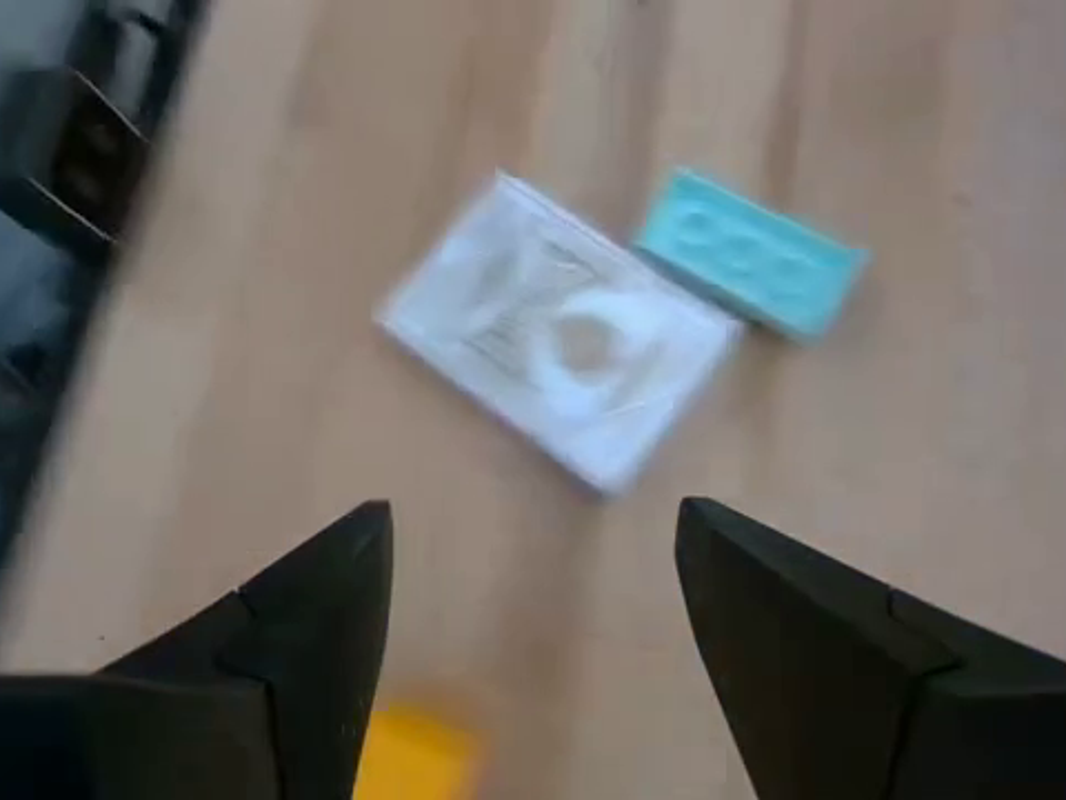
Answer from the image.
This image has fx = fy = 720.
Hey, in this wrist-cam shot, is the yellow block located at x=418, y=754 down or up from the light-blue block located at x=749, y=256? down
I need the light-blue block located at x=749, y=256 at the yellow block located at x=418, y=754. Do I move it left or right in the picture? left
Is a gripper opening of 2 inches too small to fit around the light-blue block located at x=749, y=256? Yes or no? no
